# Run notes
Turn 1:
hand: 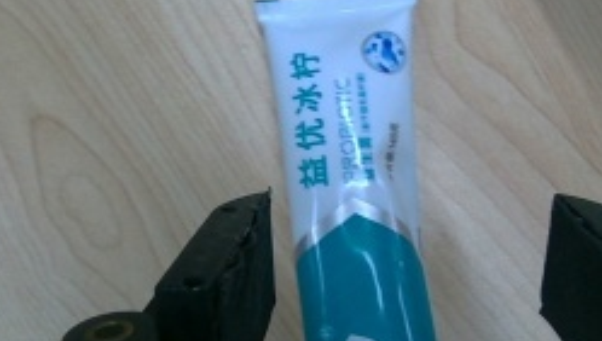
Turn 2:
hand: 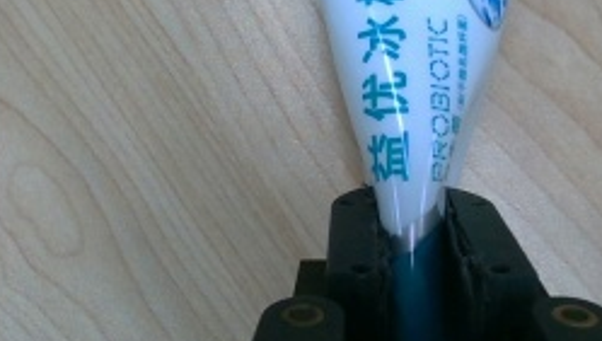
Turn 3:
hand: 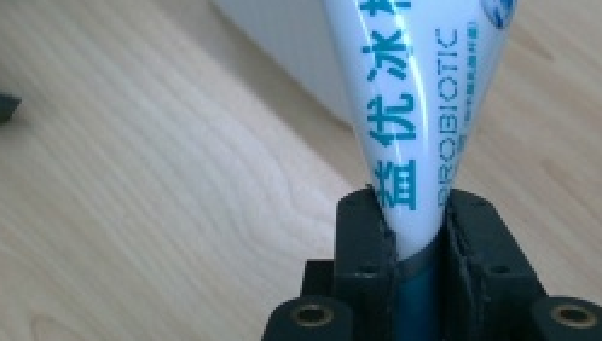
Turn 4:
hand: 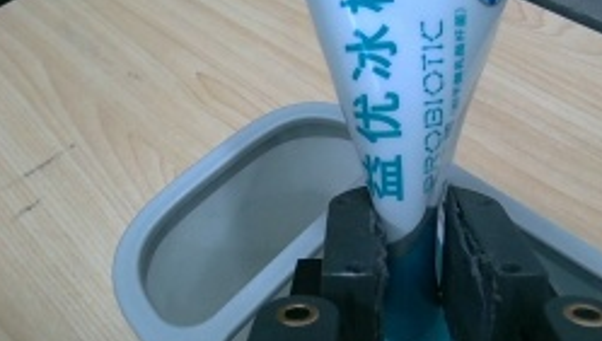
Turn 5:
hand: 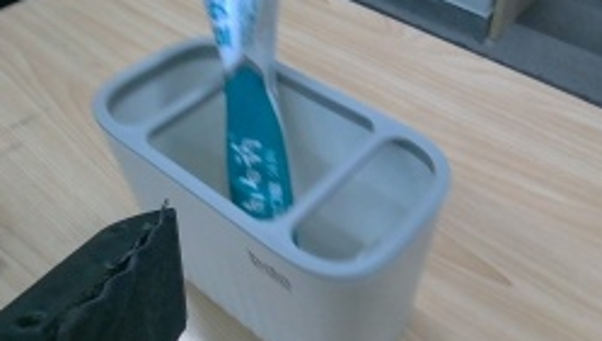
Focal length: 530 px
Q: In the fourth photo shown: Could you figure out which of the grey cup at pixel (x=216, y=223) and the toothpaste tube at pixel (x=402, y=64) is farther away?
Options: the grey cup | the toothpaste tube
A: the grey cup
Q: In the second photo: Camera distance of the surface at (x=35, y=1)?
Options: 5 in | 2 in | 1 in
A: 5 in
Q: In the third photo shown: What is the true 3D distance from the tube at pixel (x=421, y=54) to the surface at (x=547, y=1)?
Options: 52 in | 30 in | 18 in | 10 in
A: 10 in
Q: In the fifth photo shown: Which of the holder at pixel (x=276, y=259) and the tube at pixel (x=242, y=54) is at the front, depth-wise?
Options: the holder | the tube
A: the holder
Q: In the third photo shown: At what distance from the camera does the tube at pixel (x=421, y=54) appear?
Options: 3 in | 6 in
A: 3 in
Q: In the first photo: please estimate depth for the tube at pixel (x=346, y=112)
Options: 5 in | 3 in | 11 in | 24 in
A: 5 in
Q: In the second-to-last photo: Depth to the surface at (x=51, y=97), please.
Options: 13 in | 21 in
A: 13 in
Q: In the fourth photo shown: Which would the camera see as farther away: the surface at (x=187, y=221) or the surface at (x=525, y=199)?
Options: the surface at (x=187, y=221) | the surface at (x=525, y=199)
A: the surface at (x=525, y=199)
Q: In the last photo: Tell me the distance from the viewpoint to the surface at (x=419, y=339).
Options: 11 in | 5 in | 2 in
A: 11 in
